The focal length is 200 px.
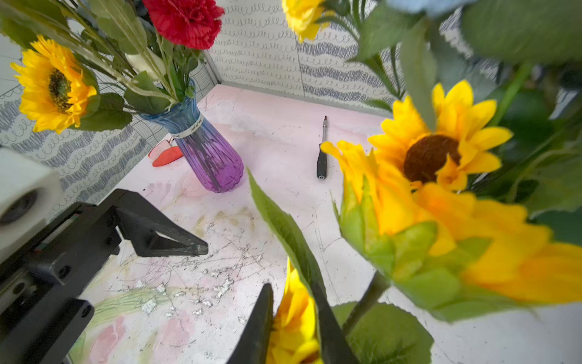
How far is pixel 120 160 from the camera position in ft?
2.05

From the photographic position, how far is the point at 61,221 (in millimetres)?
149

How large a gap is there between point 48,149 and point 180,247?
1.899 feet

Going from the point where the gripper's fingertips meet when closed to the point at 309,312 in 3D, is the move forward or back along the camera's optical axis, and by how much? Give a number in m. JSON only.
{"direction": "back", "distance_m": 0.019}

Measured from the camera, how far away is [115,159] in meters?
0.61

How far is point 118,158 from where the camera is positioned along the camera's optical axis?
619 millimetres

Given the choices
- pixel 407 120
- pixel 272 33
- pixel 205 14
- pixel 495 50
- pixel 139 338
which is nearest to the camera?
pixel 495 50

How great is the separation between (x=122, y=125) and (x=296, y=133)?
1.182 feet

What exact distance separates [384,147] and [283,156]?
14.26 inches

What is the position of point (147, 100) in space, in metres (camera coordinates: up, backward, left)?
(0.101, -0.285, 0.197)

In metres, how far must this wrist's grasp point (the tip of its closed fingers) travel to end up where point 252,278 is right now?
0.30

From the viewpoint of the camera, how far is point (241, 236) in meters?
0.41

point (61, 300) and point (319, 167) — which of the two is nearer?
point (61, 300)

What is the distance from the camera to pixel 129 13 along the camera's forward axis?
212 millimetres

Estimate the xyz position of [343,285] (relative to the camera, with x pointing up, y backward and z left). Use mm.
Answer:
(-160, -326, -89)

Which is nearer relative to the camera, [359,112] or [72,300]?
[72,300]

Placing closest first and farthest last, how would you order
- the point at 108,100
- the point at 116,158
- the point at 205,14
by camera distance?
the point at 205,14
the point at 108,100
the point at 116,158

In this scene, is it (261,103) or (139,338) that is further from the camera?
(261,103)

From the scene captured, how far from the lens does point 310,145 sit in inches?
19.72

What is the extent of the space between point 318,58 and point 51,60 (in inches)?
18.83

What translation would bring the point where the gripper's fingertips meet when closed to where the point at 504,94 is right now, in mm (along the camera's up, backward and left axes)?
(95, -22, -125)

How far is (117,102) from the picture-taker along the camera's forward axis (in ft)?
0.92

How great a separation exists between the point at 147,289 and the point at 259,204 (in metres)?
0.44

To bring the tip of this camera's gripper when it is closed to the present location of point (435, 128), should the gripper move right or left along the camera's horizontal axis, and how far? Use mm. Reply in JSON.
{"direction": "right", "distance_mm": 90}

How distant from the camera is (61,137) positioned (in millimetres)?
503

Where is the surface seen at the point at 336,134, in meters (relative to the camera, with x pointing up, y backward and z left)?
(0.099, -0.502, -0.118)

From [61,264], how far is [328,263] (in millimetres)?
317
